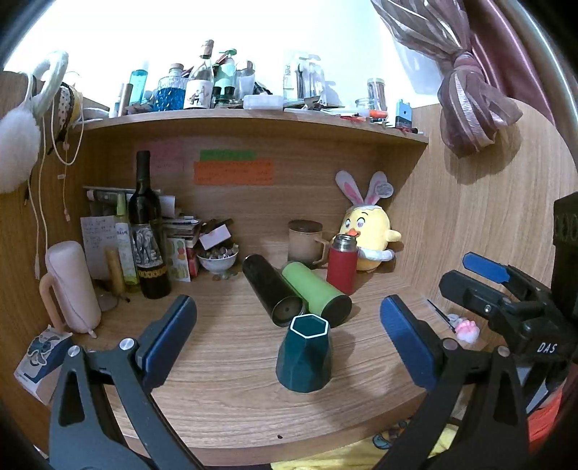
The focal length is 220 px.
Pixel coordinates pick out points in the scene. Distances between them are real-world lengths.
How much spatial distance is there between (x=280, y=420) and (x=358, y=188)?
0.626 metres

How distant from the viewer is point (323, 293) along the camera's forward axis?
1.216 ft

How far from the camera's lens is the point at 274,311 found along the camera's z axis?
1.149 feet

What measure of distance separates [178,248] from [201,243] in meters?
0.068

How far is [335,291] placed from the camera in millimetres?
368

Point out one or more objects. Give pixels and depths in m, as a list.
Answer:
- overhead shelf (253, 118): 0.331 m
- dark green six-sided cup (304, 356): 0.223 m
- bench (224, 365): 0.268 m

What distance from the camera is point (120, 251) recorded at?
37.8 cm

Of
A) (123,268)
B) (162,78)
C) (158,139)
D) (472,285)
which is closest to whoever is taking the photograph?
(472,285)

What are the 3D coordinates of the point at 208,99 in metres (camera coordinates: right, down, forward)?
(-0.146, -0.252, 0.332)

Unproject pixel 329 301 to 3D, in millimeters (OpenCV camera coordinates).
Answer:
(66, 103, 346)

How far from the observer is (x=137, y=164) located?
33.5 centimetres

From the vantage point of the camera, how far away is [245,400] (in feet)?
0.709

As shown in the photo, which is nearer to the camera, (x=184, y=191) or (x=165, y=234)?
(x=165, y=234)

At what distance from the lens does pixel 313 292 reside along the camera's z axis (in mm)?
385

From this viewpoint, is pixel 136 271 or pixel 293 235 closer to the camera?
pixel 136 271

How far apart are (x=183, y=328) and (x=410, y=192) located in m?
0.576

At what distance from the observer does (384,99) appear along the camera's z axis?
0.508m

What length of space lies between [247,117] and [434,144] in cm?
41.1
